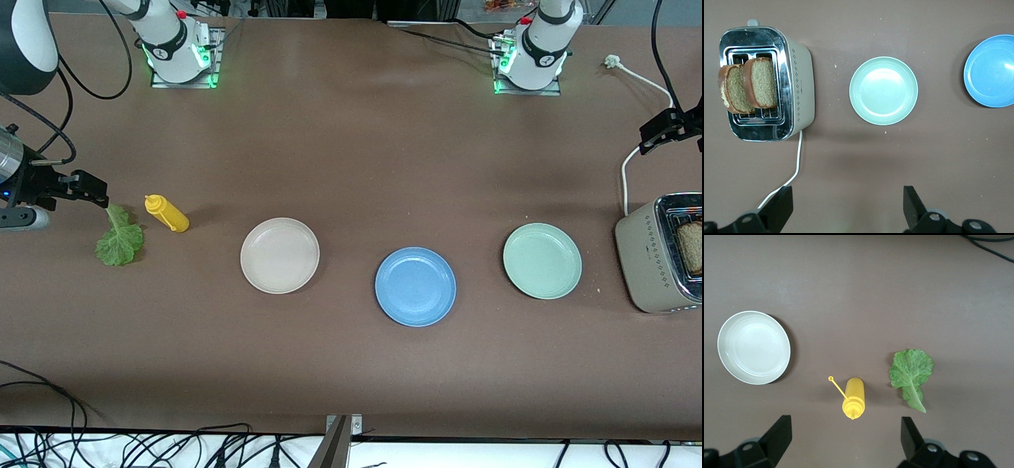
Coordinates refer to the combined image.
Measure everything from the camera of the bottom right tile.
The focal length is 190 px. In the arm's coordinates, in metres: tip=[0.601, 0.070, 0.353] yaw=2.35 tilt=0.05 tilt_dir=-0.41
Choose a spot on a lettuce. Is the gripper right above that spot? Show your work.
Lettuce: pixel (910, 373)
Going straight down, the gripper lands at: (860, 356)
Error right in the picture ≈ 0.132 m
Error up in the picture ≈ -0.042 m
Picture right, in the arm's axes = (cos(yaw), sin(yaw)) = (cos(2.35), sin(2.35)) = (-0.703, 0.711)
Picture up, in the arm's axes = (-sin(yaw), cos(yaw)) = (-0.711, -0.703)
Move = error right × picture right + error up × picture up = 0.132 × (-0.703, 0.711) + (-0.042) × (-0.711, -0.703) = (-0.063, 0.123) m
Target = tip + move = (0.601, 0.070) + (-0.063, 0.123) = (0.538, 0.193) m
Length of the move = √((-0.063)² + 0.123²) = 0.138 m
Lined up (within 0.02 m)? 0.138 ≥ 0.02, so no
